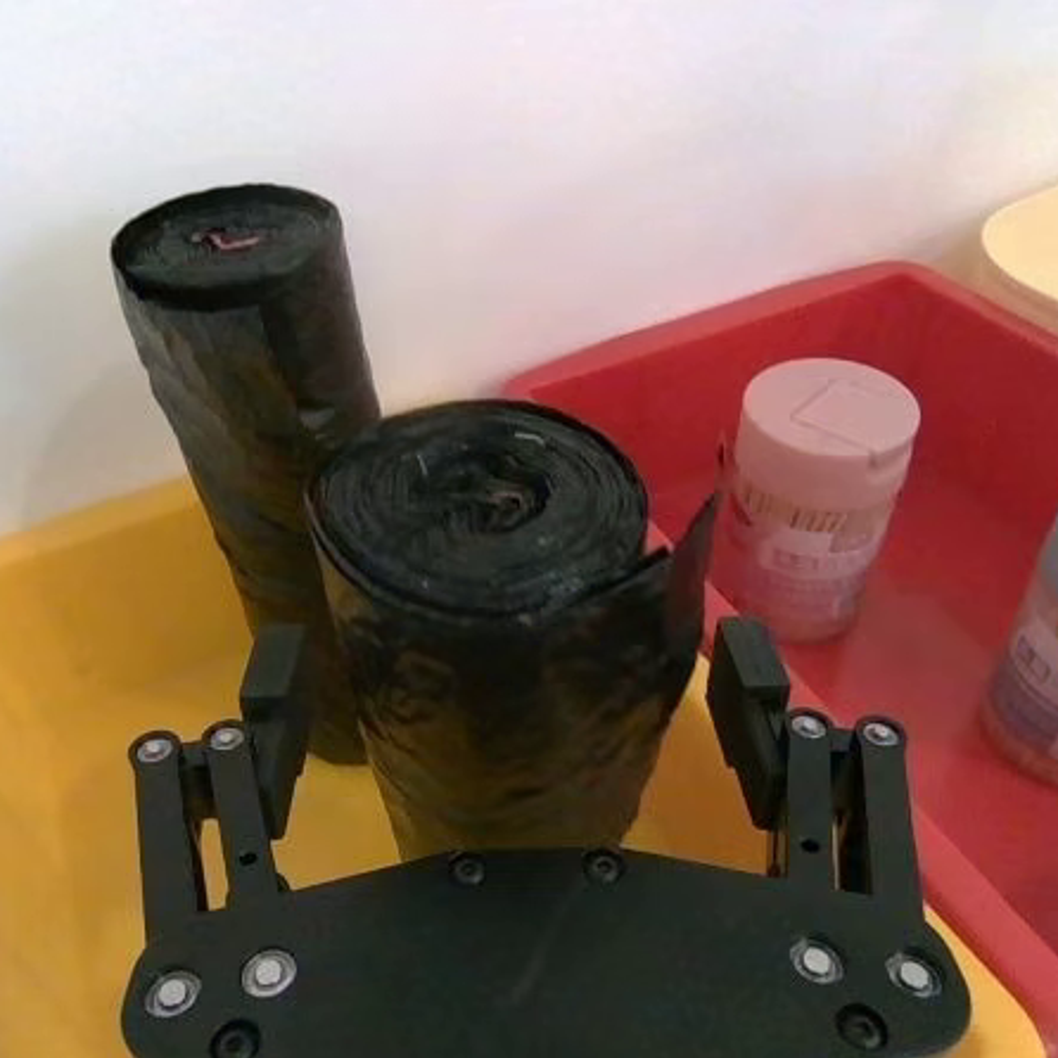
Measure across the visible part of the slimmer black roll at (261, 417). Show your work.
True span ≈ 16.4 cm
Edge pixels: (214, 188), (333, 759)
Span in pixels = √((333 - 214)² + (759 - 188)²) = 583 px
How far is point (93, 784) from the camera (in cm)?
29.8
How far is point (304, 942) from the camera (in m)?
0.111
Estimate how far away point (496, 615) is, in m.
0.113
